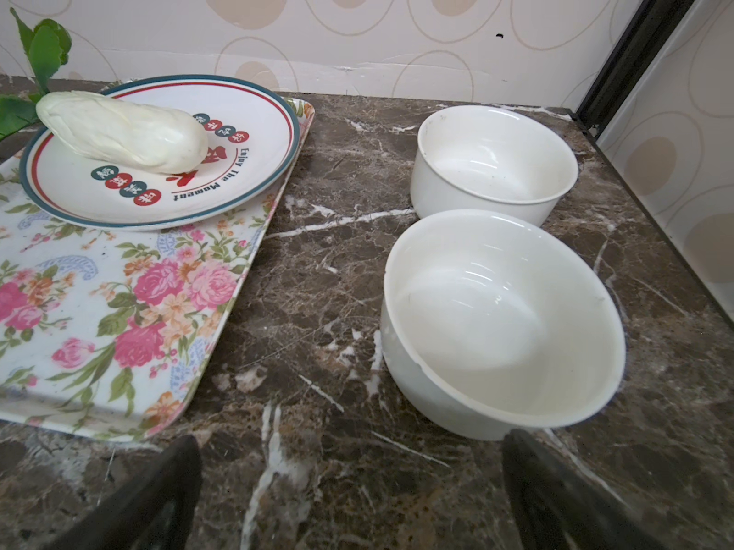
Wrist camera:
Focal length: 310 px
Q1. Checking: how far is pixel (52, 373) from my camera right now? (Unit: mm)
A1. Pixel (52, 373) has a depth from the camera of 153 millimeters.

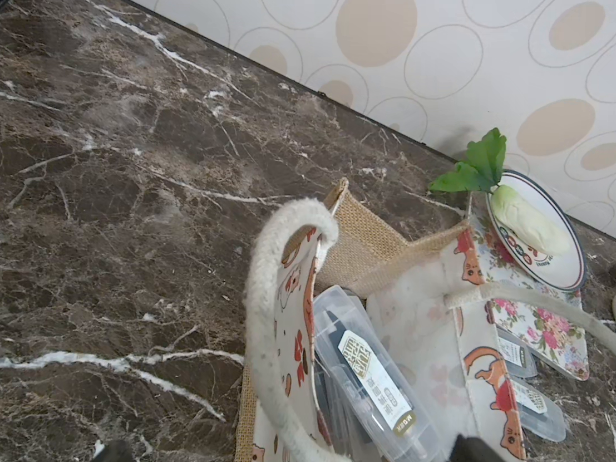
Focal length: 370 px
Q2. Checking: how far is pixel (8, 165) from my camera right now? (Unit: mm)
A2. Pixel (8, 165) has a depth from the camera of 311 millimeters.

